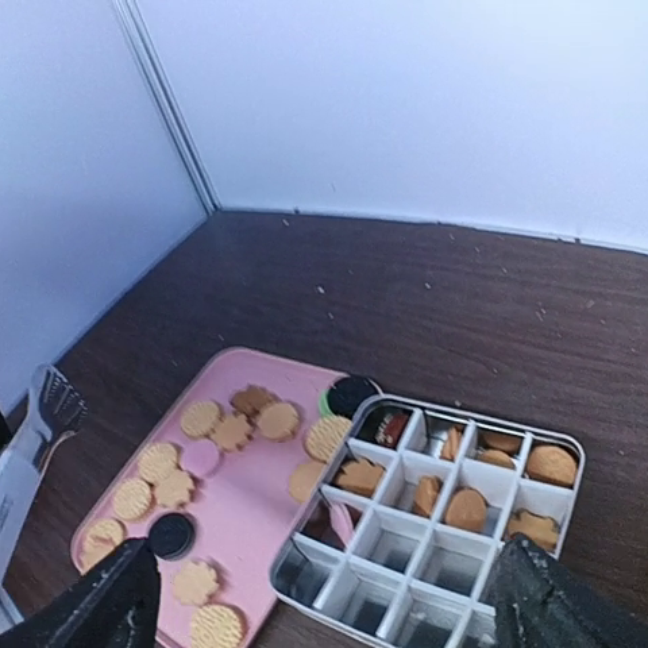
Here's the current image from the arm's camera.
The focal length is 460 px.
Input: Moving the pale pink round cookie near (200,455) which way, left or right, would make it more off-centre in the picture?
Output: Left.
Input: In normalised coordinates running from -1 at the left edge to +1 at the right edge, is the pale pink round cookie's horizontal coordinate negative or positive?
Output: Negative.
